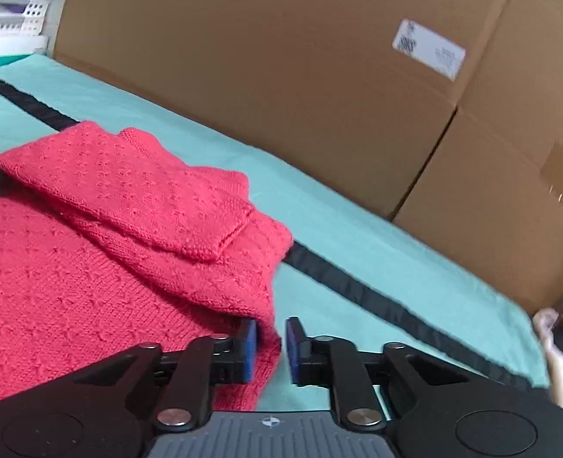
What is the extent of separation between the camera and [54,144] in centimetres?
19.3

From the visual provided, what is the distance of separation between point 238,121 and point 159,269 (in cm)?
29.9

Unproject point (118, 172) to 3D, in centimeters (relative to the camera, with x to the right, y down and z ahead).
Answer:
(-11.0, -3.9, 19.9)

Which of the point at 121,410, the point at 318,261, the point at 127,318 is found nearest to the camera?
the point at 121,410

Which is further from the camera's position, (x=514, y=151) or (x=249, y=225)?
(x=514, y=151)

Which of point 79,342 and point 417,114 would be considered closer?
point 79,342

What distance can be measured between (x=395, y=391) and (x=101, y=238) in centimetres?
15.3

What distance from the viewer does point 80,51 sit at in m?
0.430

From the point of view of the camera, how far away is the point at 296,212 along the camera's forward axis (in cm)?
31.4

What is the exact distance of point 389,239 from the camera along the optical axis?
35.9cm

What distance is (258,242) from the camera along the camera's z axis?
21.1 centimetres

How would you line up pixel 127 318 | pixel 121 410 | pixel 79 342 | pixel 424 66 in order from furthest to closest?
pixel 424 66, pixel 127 318, pixel 79 342, pixel 121 410

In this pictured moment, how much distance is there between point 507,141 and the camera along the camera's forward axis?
314 mm

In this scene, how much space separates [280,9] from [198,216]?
0.300m

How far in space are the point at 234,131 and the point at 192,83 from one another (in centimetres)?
9.3

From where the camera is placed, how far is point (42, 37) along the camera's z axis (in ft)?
1.434

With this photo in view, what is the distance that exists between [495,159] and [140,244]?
388 mm

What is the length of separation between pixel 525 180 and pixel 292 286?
33.6cm

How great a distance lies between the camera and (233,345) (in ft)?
0.322

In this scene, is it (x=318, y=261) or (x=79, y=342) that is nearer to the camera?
(x=79, y=342)

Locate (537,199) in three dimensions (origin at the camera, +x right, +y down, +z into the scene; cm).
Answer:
(33.6, -4.4, 32.7)

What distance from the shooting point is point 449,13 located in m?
0.276

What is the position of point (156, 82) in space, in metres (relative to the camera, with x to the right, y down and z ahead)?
(-0.181, -0.217, 0.417)
